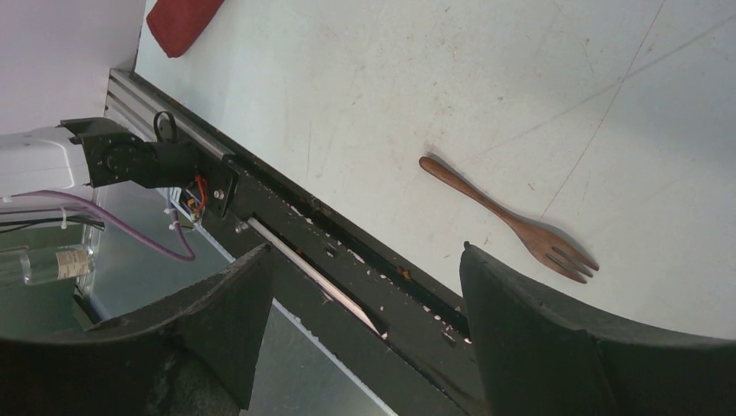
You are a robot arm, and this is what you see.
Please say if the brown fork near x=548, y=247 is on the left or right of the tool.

right

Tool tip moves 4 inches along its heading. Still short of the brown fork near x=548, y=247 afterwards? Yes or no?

no

